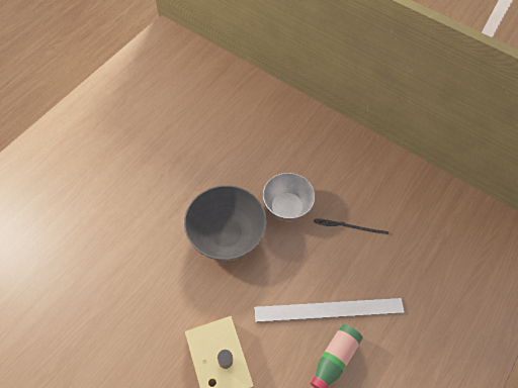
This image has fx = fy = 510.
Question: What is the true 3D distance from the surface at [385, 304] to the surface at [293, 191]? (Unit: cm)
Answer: 30 cm

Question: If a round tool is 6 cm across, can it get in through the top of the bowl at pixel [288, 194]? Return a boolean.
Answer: True

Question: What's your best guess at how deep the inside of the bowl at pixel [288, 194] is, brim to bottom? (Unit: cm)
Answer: 5 cm

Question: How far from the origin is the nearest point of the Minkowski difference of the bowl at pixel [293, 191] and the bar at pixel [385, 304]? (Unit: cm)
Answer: 17 cm

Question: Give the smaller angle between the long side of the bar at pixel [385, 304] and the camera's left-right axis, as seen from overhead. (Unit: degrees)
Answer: 4 deg

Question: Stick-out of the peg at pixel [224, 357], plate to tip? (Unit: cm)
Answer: 3 cm

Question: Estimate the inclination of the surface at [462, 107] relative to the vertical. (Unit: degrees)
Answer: 0 deg

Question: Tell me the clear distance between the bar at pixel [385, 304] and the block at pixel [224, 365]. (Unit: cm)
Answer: 4 cm

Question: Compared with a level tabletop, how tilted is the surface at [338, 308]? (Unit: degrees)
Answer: 0 deg

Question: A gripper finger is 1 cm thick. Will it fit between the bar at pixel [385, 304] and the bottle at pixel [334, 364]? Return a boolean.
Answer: True

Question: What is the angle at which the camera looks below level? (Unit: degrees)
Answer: 61 deg

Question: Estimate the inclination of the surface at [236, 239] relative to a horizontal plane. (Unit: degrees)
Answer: 3 deg

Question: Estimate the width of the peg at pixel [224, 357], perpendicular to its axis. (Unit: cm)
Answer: 3 cm

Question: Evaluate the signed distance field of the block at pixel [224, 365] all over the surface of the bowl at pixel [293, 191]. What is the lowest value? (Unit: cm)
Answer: 22 cm

